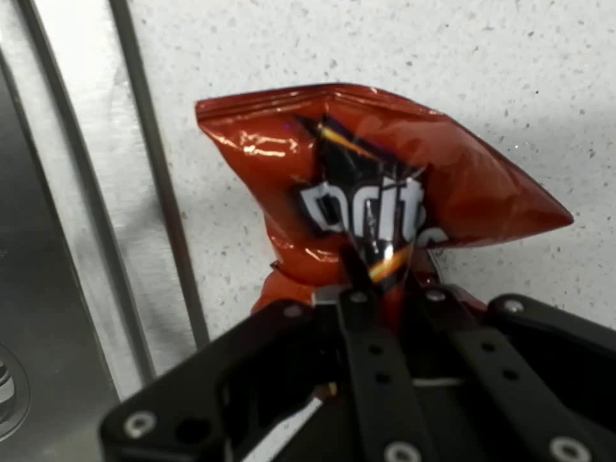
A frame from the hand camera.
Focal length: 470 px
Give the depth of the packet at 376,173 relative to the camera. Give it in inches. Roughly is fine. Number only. 5
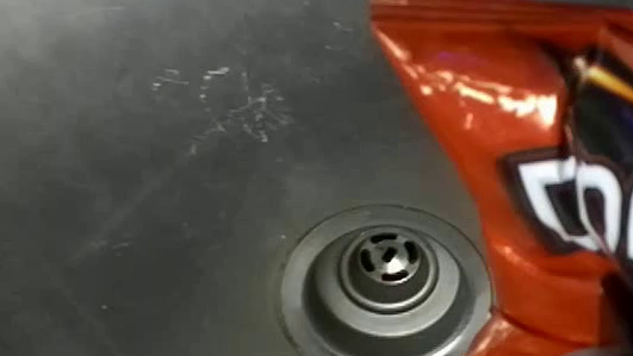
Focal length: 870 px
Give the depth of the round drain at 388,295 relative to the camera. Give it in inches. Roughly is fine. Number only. 18
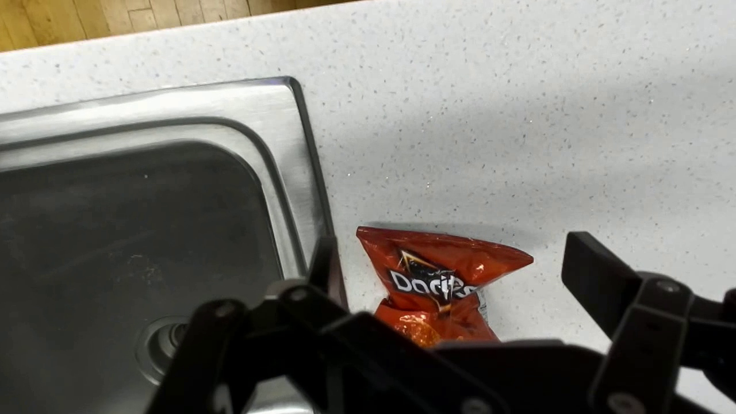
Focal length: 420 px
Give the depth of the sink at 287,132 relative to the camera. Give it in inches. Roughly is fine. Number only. 13
